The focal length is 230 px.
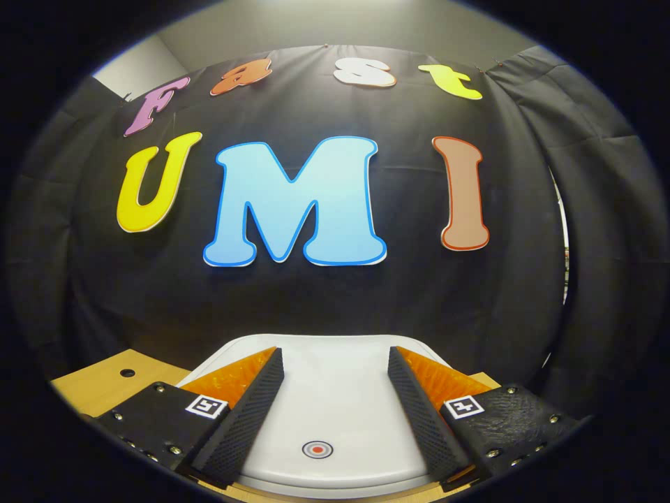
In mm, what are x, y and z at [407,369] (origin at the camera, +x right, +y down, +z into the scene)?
(43, 79, 110)

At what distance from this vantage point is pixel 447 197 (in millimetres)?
410

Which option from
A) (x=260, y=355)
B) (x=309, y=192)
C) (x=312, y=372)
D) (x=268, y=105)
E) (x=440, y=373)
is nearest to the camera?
(x=440, y=373)

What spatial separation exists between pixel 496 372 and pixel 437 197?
58.3cm

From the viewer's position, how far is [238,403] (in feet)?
0.233

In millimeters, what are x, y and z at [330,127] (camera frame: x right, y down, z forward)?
(-11, -304, 413)

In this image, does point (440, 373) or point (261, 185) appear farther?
point (261, 185)

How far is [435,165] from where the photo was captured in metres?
0.409

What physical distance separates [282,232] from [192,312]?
0.295 meters

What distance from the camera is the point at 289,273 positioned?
15.31 inches

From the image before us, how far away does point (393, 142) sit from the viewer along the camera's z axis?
410 mm

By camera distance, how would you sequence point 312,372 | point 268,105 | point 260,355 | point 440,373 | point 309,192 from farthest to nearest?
point 268,105 > point 309,192 > point 312,372 > point 260,355 > point 440,373

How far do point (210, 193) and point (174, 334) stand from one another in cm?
39.6

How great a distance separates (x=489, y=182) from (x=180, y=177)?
735mm

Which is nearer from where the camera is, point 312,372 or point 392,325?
point 312,372

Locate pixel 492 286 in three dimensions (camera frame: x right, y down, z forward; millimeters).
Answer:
(380, 92, 434)

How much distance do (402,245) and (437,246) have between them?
0.081 meters

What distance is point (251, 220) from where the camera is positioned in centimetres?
38.3

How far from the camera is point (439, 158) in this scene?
0.410 metres

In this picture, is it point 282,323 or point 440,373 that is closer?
point 440,373

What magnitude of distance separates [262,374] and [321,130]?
1.588 feet

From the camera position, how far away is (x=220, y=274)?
396mm

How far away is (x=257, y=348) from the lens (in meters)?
0.191
